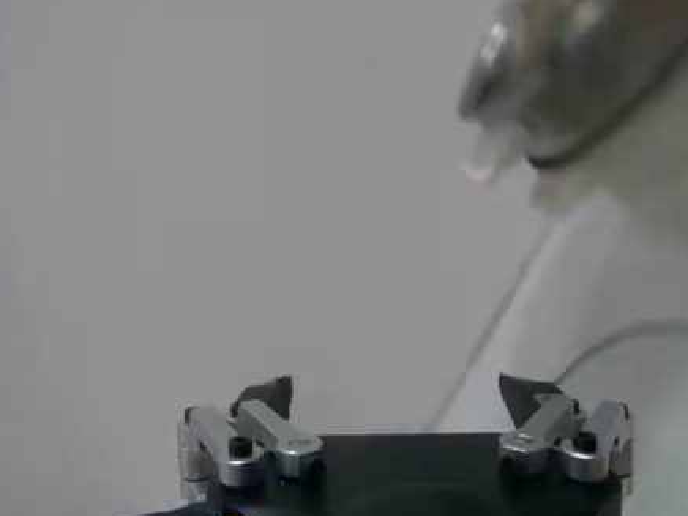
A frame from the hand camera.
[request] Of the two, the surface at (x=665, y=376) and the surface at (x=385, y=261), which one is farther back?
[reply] The surface at (x=385, y=261).
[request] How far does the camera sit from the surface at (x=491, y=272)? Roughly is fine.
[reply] 72 centimeters.
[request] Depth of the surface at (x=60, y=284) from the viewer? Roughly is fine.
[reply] 73 centimeters.
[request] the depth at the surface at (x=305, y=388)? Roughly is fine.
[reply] 75 centimeters.
